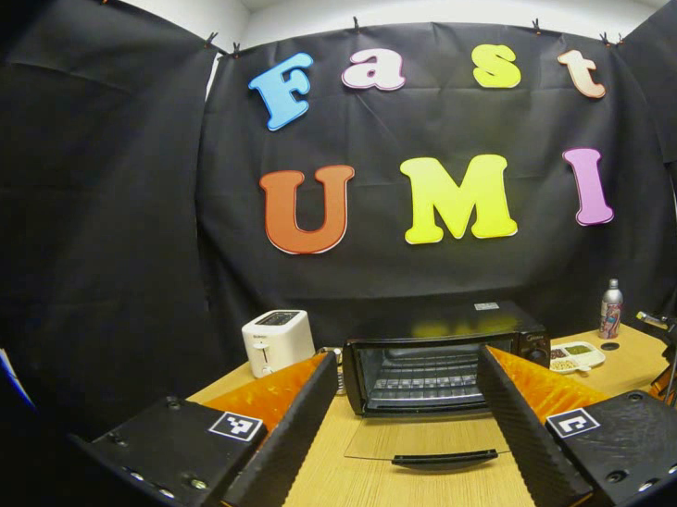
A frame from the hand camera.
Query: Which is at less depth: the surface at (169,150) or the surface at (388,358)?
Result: The surface at (388,358).
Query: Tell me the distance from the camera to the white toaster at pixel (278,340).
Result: It's roughly 61.0 cm from the lens.
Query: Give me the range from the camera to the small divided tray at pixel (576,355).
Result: Approximately 44.7 cm.
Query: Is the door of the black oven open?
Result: Yes, the oven door is folded down open.
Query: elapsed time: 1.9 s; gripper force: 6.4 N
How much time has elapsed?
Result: The elapsed time is 1.9 s.
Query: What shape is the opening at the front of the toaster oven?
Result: Roughly rectangular.
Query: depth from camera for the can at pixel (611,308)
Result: About 46.7 cm.
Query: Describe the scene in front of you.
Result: You are facing a light wooden table with a black toaster oven in the middle, a white toaster to the left, and a divided tray and a bottle-like container to the right. Behind the table hangs a black cloth with large colourful letters on it. Your two gripper fingers reach in from the lower left and lower right.
